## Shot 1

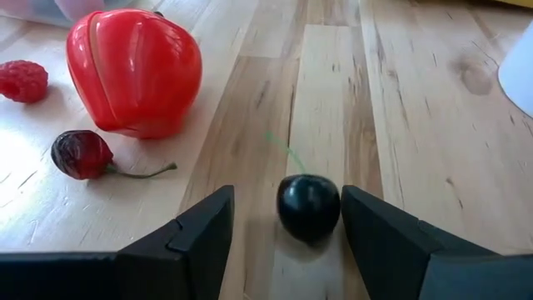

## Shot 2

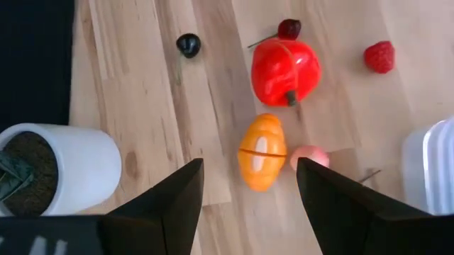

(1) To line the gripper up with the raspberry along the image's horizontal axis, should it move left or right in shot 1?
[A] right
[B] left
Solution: [B]
